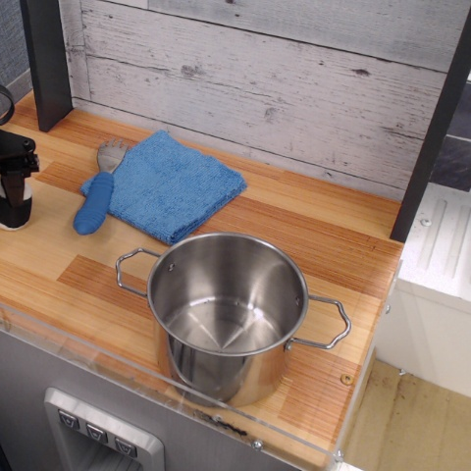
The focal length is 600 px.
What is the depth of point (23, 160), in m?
0.451
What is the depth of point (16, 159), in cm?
44.2
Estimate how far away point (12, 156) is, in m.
0.431
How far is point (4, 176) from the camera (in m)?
0.443
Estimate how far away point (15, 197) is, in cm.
46.7
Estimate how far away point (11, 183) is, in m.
0.448
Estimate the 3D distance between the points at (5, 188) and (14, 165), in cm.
2.2
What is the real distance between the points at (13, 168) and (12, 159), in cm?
0.7
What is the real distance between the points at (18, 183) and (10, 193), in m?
0.017
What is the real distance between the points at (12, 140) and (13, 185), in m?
0.035
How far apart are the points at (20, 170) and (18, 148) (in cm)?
2.0
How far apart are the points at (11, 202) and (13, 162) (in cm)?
4.4
